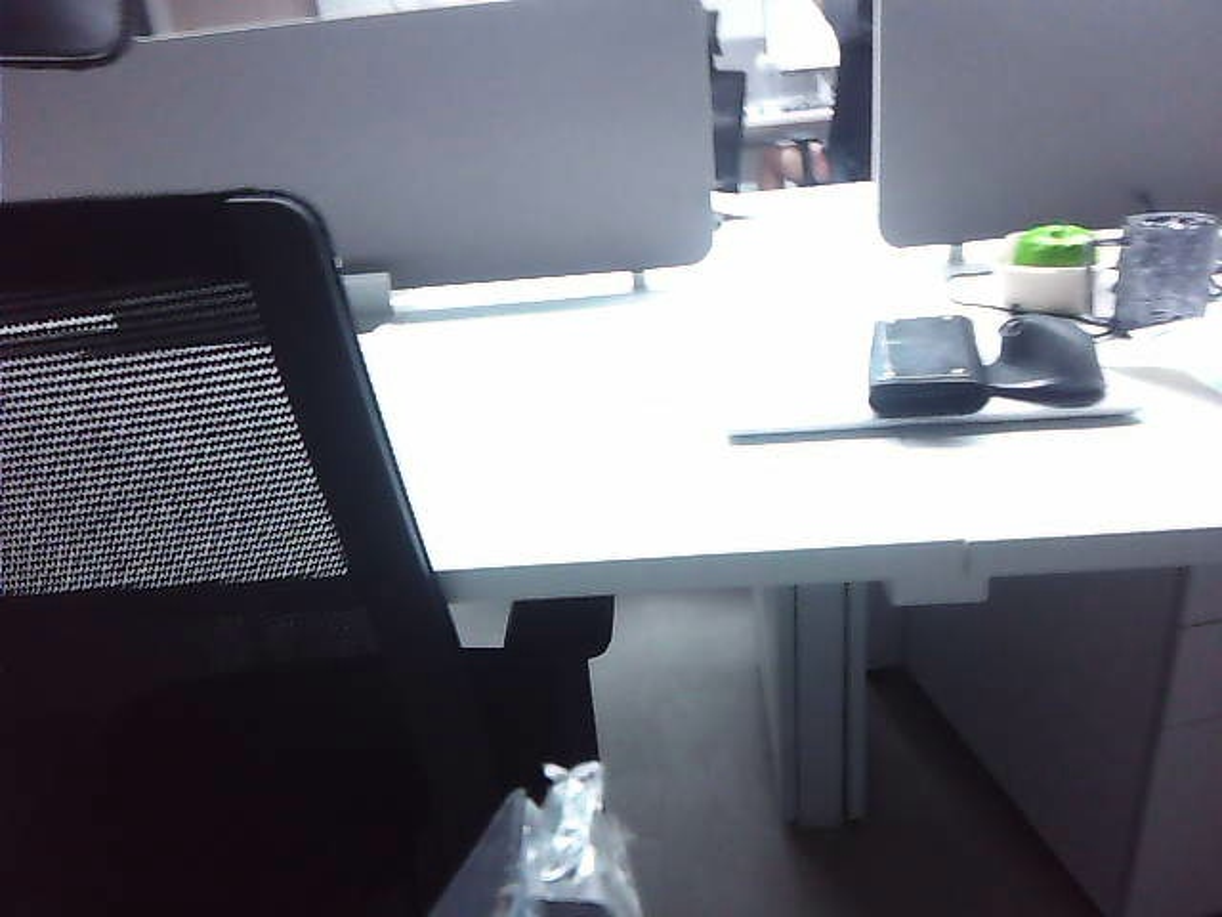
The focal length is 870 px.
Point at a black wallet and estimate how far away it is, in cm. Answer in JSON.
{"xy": [927, 371], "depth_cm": 63.8}
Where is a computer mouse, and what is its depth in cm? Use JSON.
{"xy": [1045, 363], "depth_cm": 65.0}
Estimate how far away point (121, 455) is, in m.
0.421
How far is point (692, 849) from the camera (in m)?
1.276
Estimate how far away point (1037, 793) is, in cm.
117.6
